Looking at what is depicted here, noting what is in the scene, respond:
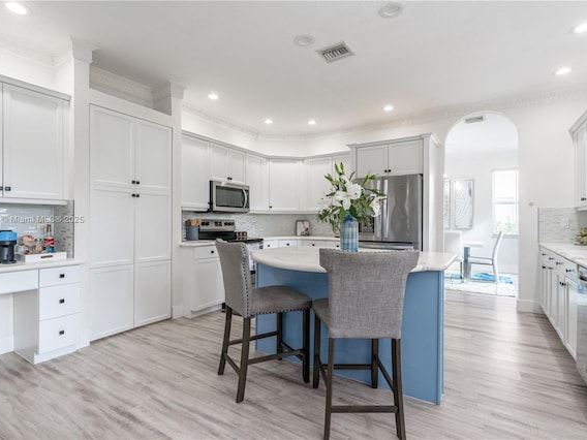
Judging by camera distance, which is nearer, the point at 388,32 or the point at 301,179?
the point at 388,32

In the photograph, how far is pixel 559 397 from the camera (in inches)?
85.4

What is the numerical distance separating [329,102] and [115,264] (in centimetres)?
329

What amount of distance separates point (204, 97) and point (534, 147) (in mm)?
4258

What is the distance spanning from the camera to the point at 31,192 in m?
2.68

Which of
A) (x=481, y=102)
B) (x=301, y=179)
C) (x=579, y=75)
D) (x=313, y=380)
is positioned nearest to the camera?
(x=313, y=380)

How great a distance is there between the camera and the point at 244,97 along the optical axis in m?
4.17

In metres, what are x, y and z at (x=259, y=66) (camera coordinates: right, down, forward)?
(-0.35, -1.60, 3.33)

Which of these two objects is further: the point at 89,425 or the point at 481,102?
the point at 481,102

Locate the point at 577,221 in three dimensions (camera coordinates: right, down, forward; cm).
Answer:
(336, 2, 394)

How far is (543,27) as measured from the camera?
2698 mm

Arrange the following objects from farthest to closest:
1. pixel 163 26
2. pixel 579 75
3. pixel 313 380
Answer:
pixel 579 75, pixel 163 26, pixel 313 380

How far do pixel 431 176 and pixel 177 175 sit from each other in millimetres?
3268

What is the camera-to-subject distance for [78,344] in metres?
2.78

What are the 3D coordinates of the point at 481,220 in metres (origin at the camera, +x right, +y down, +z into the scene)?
(4.40, 0.01, 7.73)

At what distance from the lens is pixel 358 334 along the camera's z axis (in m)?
1.74

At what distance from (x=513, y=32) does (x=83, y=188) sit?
398cm

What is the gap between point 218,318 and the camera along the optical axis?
12.4 feet

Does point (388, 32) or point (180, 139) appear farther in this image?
point (180, 139)

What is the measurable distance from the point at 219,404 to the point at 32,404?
117 centimetres

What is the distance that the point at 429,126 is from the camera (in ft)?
15.7

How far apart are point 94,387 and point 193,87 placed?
127 inches

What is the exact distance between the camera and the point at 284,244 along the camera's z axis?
533 centimetres
